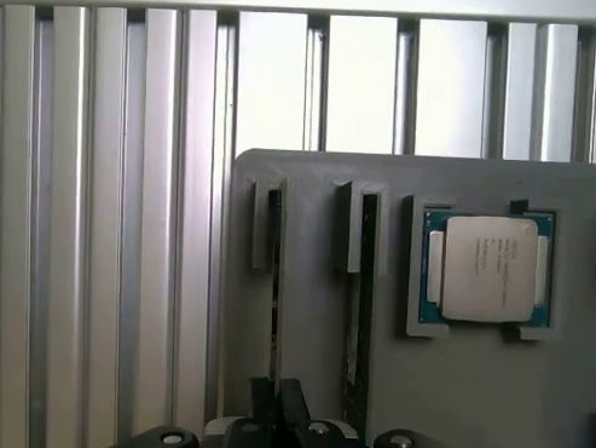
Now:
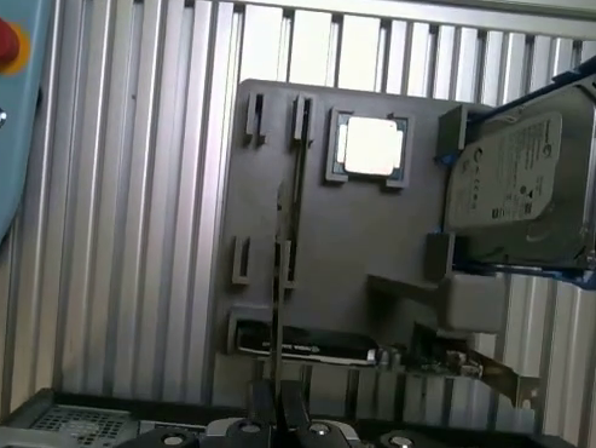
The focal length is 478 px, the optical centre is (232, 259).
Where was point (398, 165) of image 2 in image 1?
[540, 299]
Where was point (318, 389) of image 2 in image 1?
out of view
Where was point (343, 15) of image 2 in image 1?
[419, 18]
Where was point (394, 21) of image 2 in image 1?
[513, 23]
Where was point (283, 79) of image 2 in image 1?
[315, 135]
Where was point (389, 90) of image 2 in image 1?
[509, 151]
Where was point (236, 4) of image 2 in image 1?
[221, 11]
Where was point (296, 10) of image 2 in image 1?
[332, 15]
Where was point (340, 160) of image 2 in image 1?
[433, 298]
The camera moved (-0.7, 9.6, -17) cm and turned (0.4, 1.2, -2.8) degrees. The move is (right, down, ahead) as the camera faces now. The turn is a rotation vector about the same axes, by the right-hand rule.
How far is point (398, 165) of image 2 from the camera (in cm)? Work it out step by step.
In image 1: (540, 299)
Lens distortion: small
With the camera's turn undone = (540, 299) rotated by (-0.4, -1.2, 2.8) degrees = (524, 316)
Shift in y = 316 − 165 = 151 px
Pixels from centre = 316 − 259 = 57 px
Depth = (focal length × move down − pixels from centre × move ahead) / shift = (478 × 9.6 − 57 × (-17)) / 151 = (4588.8 − (-969)) / 151 = 5557.8 / 151 = 36.8 cm
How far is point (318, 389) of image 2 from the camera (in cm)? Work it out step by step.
In image 1: out of view, so can't triangulate
Depth ≈ 38.7 cm
